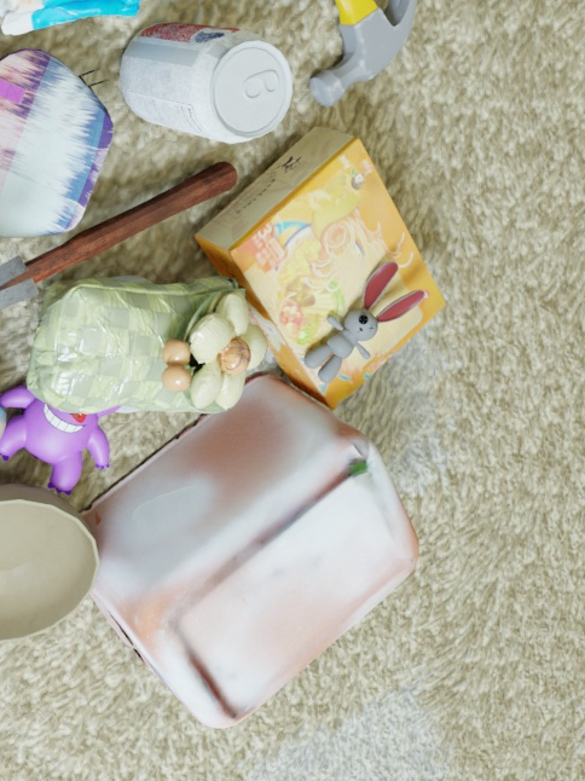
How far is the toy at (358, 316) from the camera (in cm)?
91.8
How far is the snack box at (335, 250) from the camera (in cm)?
95.1
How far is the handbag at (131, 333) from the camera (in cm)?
84.1
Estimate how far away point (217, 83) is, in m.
0.774
